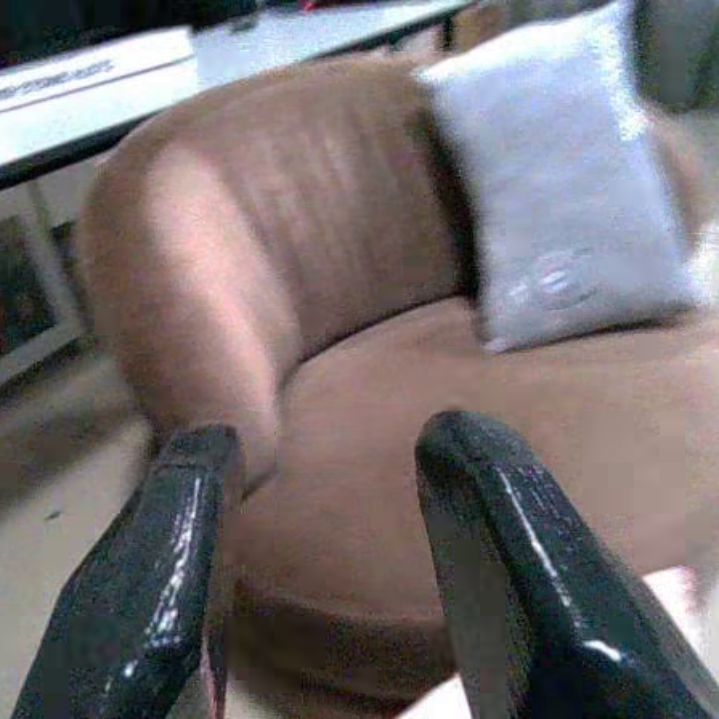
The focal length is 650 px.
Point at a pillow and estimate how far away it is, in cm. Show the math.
Pixel: (583, 241)
Opposite edges: (472, 203), (659, 156)
Apparent span = √((659 - 472)² + (203 - 156)²) = 193 px
True span ≈ 23.3 cm
Distance from the camera = focal length · true span / apparent span = 650 · 23.3 / 193 = 78.5 cm
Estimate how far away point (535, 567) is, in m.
0.064
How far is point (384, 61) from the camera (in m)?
0.972
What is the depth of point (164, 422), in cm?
64.8
